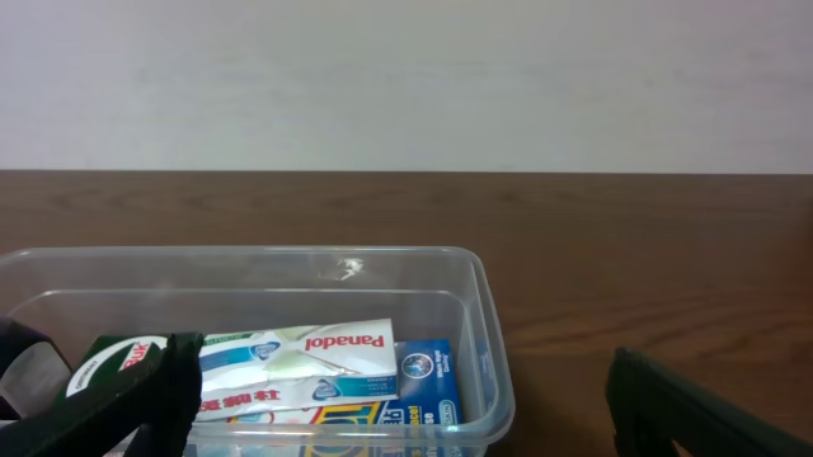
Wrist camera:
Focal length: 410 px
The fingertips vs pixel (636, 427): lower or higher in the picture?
The fingertips are higher in the picture.
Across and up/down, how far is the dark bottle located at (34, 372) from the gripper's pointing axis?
The gripper should go 21.6 cm left and 10.6 cm down.
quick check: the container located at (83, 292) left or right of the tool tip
Left.
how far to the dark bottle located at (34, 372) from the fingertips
I estimate 26.4 cm.
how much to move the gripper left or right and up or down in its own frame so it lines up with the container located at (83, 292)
To line the gripper up with the container located at (83, 292) in its own frame, it should move 22.5 cm left and 8.9 cm down.
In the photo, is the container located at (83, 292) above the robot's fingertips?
Yes.
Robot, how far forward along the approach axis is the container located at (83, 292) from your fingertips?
Estimated 16.7 cm.
